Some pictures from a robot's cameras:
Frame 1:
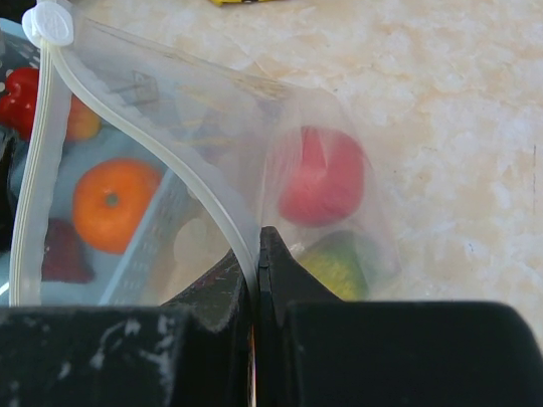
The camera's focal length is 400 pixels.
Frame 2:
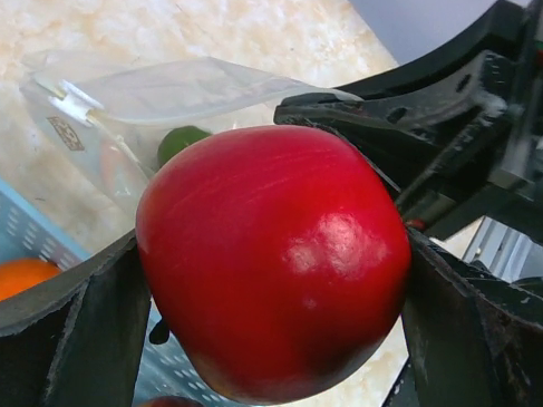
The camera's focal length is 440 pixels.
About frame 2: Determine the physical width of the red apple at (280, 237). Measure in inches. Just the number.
2.6

